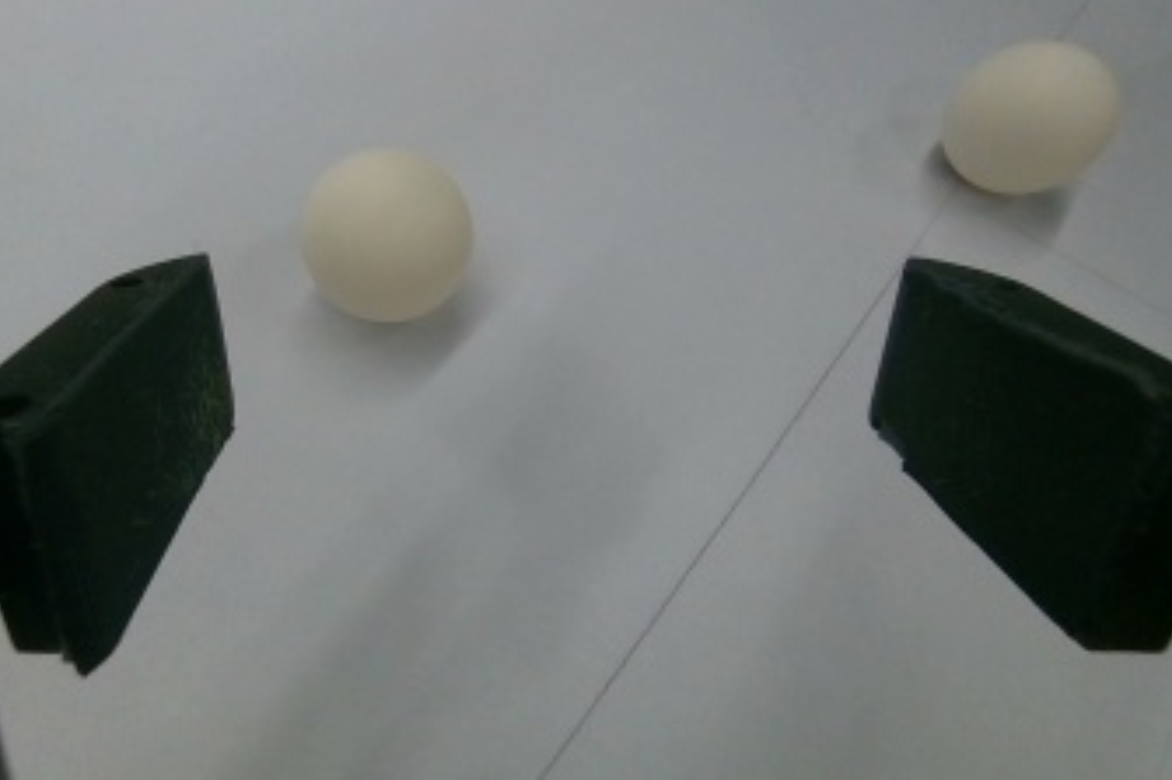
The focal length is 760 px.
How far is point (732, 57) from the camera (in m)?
0.24
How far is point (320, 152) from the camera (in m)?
0.21
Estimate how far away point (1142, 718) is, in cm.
15.1
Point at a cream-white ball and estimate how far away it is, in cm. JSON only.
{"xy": [1037, 106], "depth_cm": 19.3}
